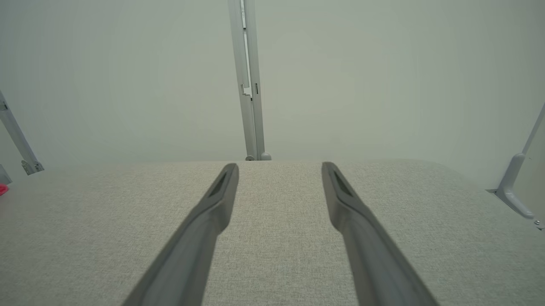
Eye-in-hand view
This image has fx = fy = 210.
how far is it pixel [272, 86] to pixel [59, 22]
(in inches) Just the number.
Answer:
28.7
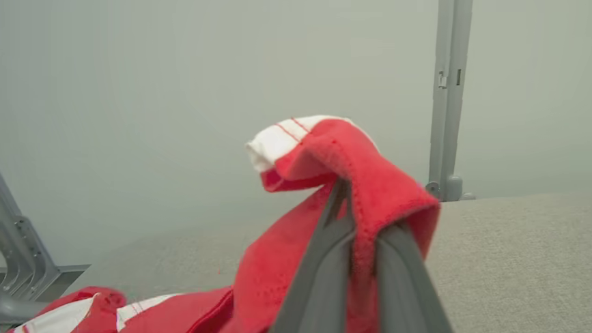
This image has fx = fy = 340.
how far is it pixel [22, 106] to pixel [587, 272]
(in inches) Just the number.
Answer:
38.5
